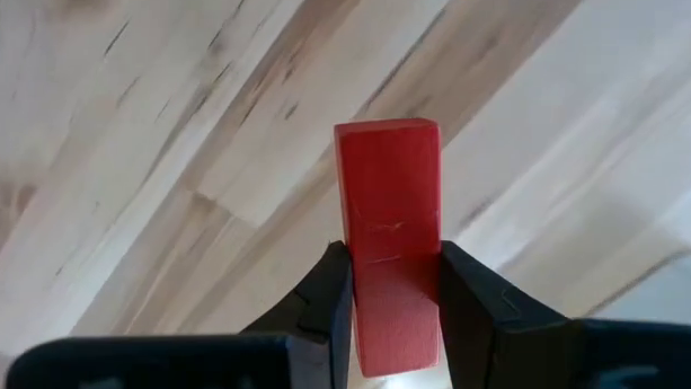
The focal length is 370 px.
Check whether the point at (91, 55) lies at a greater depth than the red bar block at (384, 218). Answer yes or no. Yes.
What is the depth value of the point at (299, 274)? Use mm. 198 millimeters.
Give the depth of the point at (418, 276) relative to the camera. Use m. 0.098 meters.
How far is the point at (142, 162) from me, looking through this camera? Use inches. 6.3 inches.
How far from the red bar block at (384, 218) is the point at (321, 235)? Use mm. 101 millimeters.
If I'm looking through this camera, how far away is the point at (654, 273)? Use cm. 22.4 centimeters.
